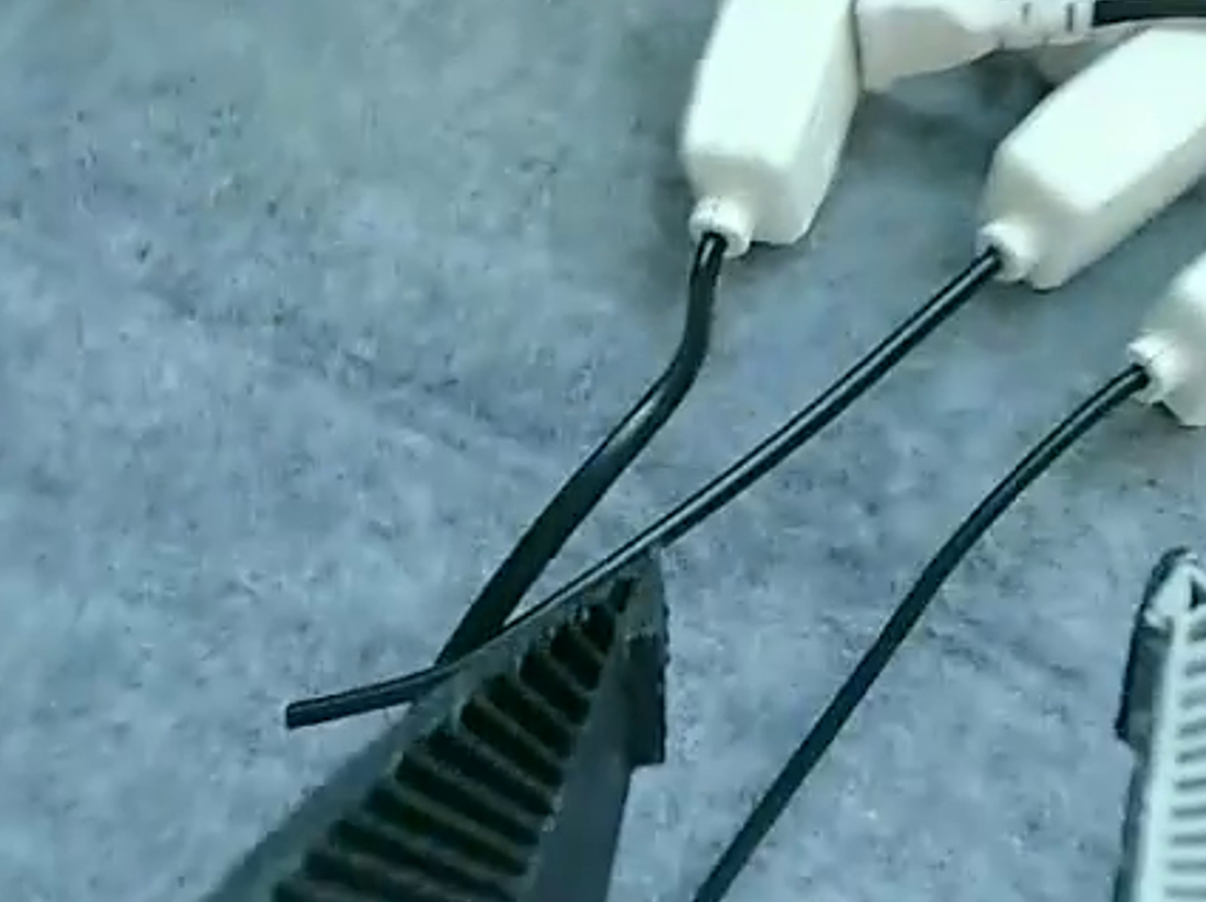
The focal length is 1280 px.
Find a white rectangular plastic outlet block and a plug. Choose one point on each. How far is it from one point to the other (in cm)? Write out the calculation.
White rectangular plastic outlet block: pixel (778, 89), depth ≈ 20.7 cm
Plug: pixel (1150, 117), depth ≈ 21.0 cm
Difference across the image ≈ 6.1 cm
Depth difference = 21.0 − 20.7 = 0.3 cm
Distance = √(difference across the image² + depth difference²) = √(6.1² + 0.3²) = 6.1 cm
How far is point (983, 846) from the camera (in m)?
0.191
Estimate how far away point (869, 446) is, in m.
0.214
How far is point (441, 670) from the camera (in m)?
0.166
